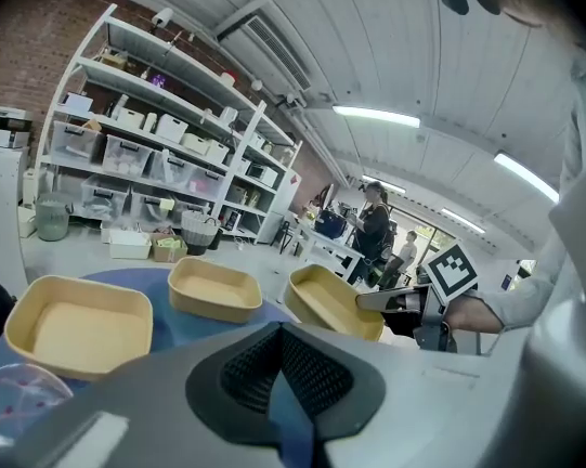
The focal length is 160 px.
the point at [239, 129] z distance from camera - 2.20 metres.
straight-line distance the point at [285, 143] to the point at [239, 129] - 0.76 metres.
the point at [425, 190] distance from lens - 3.43 metres.
more distant of the point at [231, 276] / the point at [285, 143] - The point at [285, 143].
the point at [193, 219] range from camera - 1.40 metres.
